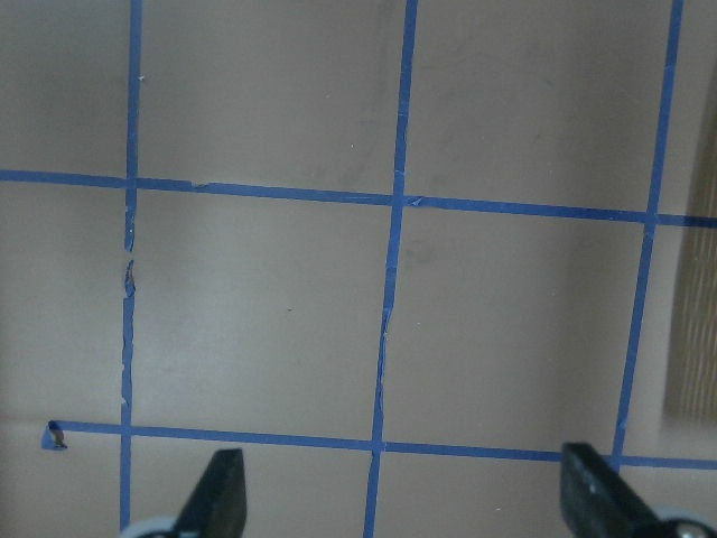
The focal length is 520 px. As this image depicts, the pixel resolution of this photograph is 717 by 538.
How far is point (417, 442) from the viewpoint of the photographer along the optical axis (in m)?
0.509

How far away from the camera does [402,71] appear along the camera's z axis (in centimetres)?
46.3

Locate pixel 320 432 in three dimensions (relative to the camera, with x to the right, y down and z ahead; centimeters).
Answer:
(-4.3, 16.3, 50.7)

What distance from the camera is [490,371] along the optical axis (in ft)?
1.641

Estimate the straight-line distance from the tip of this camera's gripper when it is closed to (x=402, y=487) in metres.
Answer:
0.391

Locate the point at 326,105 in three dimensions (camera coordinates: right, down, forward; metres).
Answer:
(-0.035, -0.144, 0.467)

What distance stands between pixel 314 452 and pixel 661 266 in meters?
0.378

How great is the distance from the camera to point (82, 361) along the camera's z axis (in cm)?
49.6

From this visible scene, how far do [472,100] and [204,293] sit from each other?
304 mm

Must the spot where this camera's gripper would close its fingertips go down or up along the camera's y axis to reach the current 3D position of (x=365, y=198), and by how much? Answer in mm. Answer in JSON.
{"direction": "up", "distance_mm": 121}

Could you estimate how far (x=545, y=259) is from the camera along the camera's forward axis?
48.6 centimetres

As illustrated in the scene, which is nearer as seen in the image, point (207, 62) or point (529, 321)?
point (207, 62)

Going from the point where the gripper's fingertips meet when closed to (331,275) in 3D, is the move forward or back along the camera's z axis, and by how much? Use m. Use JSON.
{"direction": "forward", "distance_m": 0.327}

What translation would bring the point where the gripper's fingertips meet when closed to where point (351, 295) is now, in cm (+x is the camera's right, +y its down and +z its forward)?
(-2.4, -3.2, 33.0)

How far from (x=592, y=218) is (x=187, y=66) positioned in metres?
0.393

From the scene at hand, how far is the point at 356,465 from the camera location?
0.512 metres

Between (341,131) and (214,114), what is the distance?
115 millimetres

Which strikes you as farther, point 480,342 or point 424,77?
point 480,342

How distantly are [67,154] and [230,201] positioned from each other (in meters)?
0.153

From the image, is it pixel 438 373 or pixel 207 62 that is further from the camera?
pixel 438 373

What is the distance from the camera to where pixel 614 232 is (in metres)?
0.483

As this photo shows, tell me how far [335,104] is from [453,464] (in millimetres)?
363

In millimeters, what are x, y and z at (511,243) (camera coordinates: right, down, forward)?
(137, -20, 484)

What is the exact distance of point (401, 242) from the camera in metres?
0.483

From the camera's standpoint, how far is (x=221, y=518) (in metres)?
0.119
